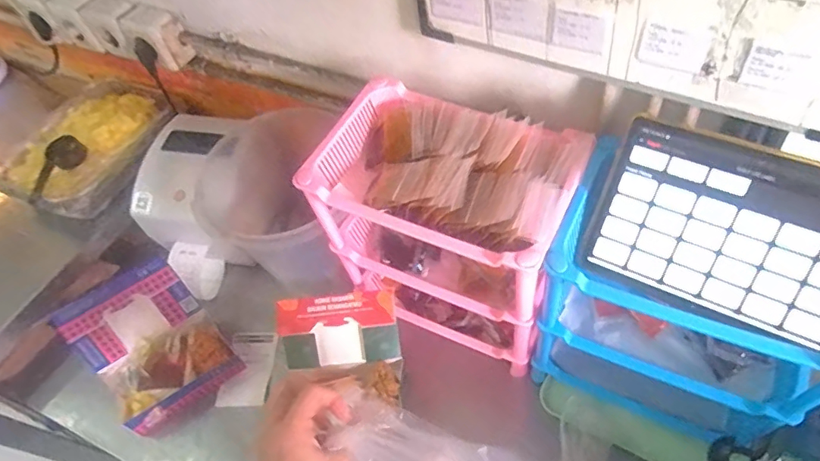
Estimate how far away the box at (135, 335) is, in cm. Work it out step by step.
Edge pixels: (100, 284), (195, 414)
Physical size ~ 25.7 cm
Size in pixels = sqrt((195 - 100)**2 + (414 - 284)**2) = 161 px
Focal length ~ 500 px
Depth = focal length * physical size / size in pixels = 500 * 25.7 / 161 = 79.8 cm
